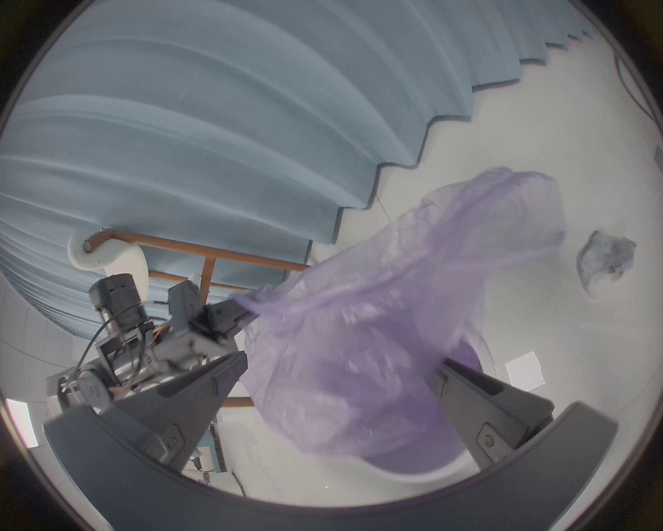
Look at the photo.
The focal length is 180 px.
(1) What's farther from the viewpoint: the point at column 166, row 246 or the point at column 275, row 230?
Solution: The point at column 275, row 230.
(2) Can you tell if the point at column 294, row 205 is more than 35 inches away from the camera? Write 1 for yes and 0 for no.
Solution: 0
(3) Could you check which is nearer to the camera, the point at column 298, row 177 or the point at column 295, row 241?
Solution: The point at column 298, row 177.
(4) Report the depth value at the point at column 185, row 215.
Solution: Approximately 17.2 inches.
